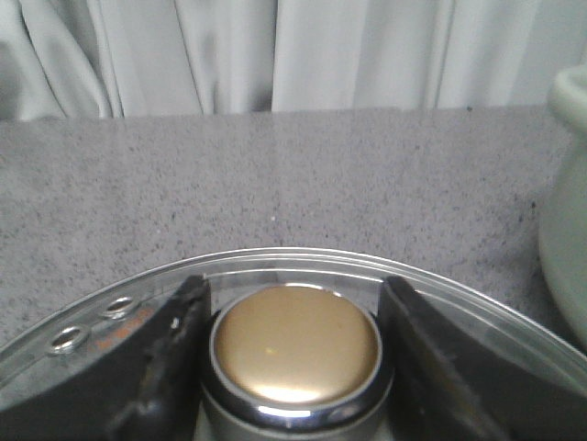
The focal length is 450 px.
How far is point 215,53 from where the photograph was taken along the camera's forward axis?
18.00 inches

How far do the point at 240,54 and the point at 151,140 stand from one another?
0.123m

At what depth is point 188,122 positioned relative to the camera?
0.451 m

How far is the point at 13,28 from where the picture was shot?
1.343 feet

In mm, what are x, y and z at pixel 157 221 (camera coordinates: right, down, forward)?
(-90, 13, 299)

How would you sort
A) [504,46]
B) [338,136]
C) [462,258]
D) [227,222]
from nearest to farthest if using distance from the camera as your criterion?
[462,258] < [227,222] < [338,136] < [504,46]

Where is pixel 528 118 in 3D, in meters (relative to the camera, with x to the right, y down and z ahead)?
(0.247, -0.088, 0.480)

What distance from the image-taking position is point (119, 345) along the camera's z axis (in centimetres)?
7.9

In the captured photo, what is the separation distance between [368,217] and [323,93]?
0.210 meters

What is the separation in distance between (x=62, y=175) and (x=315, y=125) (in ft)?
0.755

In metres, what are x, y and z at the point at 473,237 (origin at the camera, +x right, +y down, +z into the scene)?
(0.115, 0.023, 0.291)

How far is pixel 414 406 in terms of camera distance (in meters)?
0.091

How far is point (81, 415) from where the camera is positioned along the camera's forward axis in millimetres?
61

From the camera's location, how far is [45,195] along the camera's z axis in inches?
12.85

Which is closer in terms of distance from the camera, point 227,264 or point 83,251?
point 227,264

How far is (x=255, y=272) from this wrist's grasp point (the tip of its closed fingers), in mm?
118

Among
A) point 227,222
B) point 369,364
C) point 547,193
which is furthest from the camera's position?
point 547,193

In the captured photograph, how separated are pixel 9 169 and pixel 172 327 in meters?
0.334

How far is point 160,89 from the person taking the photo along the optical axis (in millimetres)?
451

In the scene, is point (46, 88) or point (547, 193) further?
point (46, 88)

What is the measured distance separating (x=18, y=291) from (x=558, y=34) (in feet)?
1.691

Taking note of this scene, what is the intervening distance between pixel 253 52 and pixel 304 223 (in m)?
0.225

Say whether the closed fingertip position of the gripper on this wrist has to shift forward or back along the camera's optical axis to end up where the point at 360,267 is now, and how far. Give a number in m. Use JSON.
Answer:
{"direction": "forward", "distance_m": 0.113}

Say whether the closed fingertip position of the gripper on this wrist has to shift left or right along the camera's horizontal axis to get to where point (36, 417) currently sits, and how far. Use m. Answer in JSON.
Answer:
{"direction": "left", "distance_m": 0.031}

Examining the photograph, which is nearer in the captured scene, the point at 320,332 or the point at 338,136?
the point at 320,332

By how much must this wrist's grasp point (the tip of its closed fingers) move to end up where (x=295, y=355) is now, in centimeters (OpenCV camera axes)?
(0.1, -0.1, -2.1)

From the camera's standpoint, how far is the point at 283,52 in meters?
0.450
